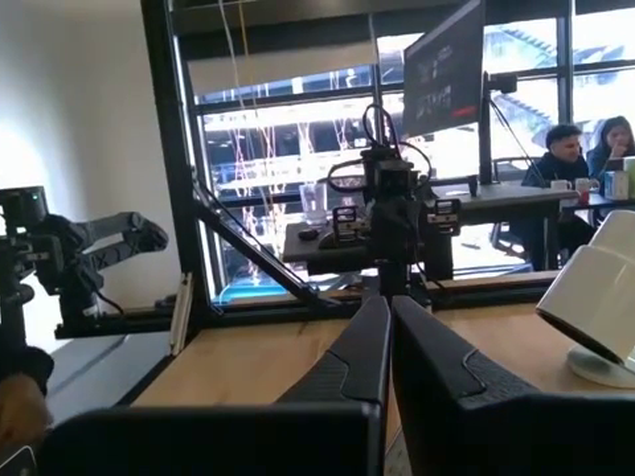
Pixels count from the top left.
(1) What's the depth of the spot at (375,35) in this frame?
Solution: approximately 2961mm
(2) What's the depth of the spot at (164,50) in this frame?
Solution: approximately 731mm
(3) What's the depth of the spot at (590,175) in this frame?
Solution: approximately 2302mm
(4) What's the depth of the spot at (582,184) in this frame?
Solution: approximately 2123mm
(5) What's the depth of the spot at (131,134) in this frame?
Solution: approximately 2798mm
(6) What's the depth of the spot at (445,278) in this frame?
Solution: approximately 1012mm
